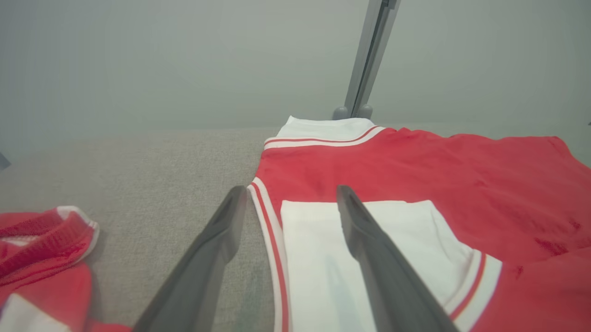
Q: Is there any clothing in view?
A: Yes, there is clothing lying on the surface.
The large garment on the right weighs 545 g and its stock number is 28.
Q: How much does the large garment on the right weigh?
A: 545 g
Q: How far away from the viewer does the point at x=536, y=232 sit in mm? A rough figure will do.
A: 176 millimeters.
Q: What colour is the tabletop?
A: Grey
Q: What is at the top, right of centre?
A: A grey metal post
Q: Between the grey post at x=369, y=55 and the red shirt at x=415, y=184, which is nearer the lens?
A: The red shirt.
